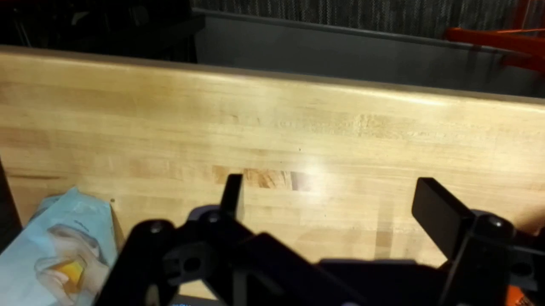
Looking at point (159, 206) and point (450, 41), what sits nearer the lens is point (159, 206).
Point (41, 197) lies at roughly 37.7 cm from the camera.
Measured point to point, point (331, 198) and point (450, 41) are 118.3 cm apart.
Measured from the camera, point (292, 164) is 35.8 cm away.
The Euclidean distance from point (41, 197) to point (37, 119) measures 10.5 cm.
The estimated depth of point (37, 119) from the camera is 33.3 cm.
